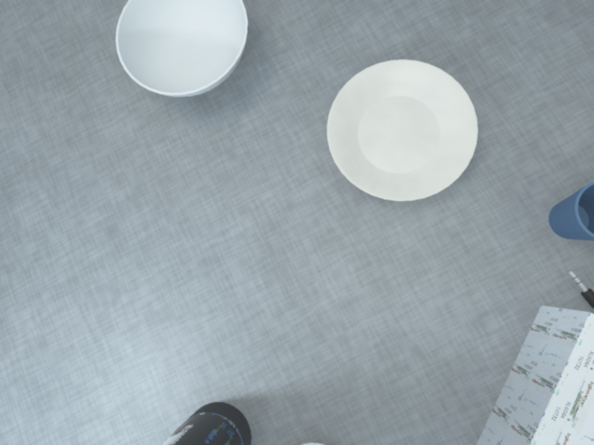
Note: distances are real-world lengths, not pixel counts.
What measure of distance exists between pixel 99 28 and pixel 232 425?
0.605 meters

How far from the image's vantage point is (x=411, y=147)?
53.1 centimetres

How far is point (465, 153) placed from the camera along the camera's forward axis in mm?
506

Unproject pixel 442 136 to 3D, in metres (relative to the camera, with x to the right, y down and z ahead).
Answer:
(0.195, -0.116, 0.528)

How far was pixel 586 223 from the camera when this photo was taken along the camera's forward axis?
1.626 feet

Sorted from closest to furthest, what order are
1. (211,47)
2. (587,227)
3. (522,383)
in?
1. (522,383)
2. (587,227)
3. (211,47)

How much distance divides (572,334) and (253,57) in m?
0.527

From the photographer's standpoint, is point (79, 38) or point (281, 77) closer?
point (281, 77)

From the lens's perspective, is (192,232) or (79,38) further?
(79,38)

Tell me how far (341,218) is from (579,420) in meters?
0.328

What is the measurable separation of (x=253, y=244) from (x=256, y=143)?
0.143 m

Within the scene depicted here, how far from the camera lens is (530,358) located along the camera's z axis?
1.498 ft

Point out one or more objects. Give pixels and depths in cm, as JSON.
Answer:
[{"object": "plate", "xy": [402, 130], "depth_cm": 53.6}, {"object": "bowl", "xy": [181, 43], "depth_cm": 58.8}, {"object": "plug", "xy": [585, 291], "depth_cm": 48.0}]

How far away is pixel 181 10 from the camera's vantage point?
0.580 meters

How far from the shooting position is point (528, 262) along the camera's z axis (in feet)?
1.641

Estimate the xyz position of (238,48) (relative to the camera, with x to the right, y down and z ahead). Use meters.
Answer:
(-0.082, -0.245, 0.554)

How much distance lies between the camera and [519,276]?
49.9 centimetres

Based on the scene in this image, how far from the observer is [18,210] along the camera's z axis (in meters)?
0.583
